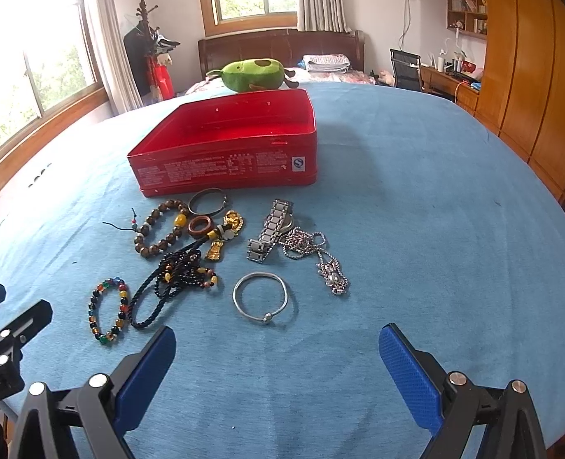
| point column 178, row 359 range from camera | 16.9 cm |
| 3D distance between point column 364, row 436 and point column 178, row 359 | 15.2 cm |
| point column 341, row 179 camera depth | 31.8 cm |
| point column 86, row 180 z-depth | 40.5 cm |
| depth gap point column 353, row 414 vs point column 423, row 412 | 7.7 cm |
